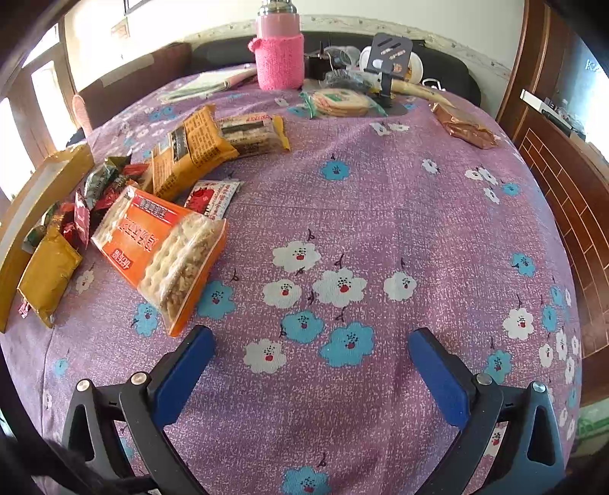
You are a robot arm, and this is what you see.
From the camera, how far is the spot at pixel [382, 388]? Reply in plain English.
From the viewpoint of this photo, the spot at pixel [382, 388] is 98 millimetres away.
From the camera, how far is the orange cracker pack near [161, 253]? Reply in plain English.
From the viewpoint of this photo, the orange cracker pack near [161, 253] is 113 millimetres away.
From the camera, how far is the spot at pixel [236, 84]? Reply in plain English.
From the viewpoint of this photo, the spot at pixel [236, 84] is 328 millimetres away.
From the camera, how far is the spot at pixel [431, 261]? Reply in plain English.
From the viewpoint of this photo, the spot at pixel [431, 261] is 135 millimetres away.
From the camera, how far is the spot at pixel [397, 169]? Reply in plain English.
From the viewpoint of this photo, the spot at pixel [397, 169] is 184 millimetres away.
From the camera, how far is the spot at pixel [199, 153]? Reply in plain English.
From the viewpoint of this photo, the spot at pixel [199, 153] is 148 millimetres away.
